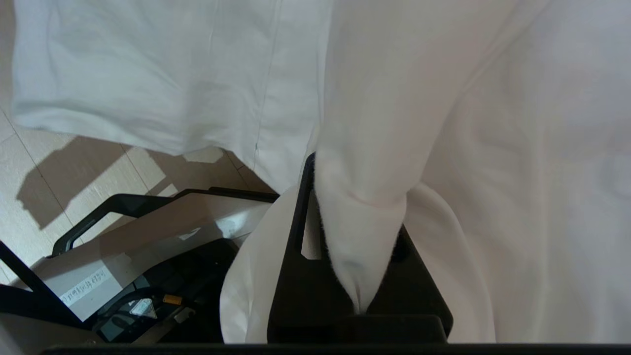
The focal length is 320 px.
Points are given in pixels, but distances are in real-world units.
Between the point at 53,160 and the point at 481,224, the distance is 41.7 inches.
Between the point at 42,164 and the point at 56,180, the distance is 2.1 inches.
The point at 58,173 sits 34.0 inches from the camera.
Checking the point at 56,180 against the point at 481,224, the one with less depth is the point at 481,224.
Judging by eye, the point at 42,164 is 33.7 inches from the camera.
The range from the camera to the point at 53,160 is 33.7 inches.
